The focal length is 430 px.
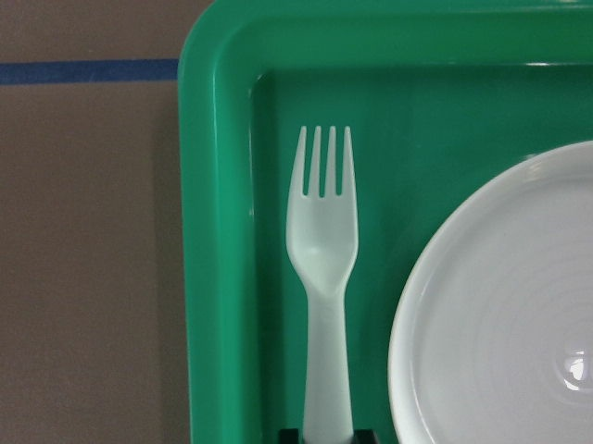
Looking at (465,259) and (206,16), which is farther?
(465,259)

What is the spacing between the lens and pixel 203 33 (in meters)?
0.16

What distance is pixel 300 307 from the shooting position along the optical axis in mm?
192

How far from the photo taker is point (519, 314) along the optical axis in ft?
0.61

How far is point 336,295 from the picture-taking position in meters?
0.15

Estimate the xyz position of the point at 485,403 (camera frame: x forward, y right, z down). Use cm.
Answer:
(18.7, 8.2, 7.9)

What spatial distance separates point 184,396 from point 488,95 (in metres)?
0.19

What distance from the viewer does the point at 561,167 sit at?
0.568ft

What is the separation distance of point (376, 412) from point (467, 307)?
2.45 inches

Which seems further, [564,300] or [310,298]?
[564,300]

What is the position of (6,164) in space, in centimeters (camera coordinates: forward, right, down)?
(19.4, -13.2, -2.7)

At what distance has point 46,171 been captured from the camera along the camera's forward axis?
19.4 cm

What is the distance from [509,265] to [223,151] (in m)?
0.13

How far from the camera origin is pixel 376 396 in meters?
0.19

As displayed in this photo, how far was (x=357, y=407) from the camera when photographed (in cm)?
19.4

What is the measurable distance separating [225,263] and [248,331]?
37 mm

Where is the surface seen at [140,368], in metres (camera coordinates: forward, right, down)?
(0.197, -0.071, 0.066)

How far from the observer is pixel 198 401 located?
163 millimetres

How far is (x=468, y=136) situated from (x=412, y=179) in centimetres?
3.1

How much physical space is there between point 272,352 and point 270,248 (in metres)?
0.05

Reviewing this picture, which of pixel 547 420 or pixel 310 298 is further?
pixel 547 420
